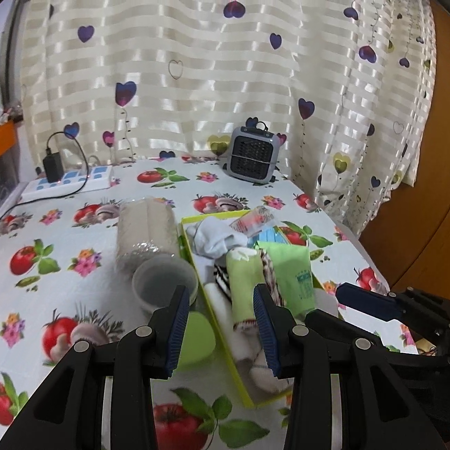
As far as I can tell, the grey heater is 47.9 centimeters from the camera.
For the grey heater, the width is 11.9 centimeters.
The folded green cloth has a depth from the camera of 26.4 centimeters.
The yellow-green tray at x=190, y=242 lies at a distance from the green lid at x=199, y=335 of about 16.1 centimeters.
A straight line from the folded green cloth at x=292, y=273 to the grey heater at x=252, y=156 would be 32.0 centimeters long.
Given the rolled green towel and the green lid, the farther one from the lens is the rolled green towel.
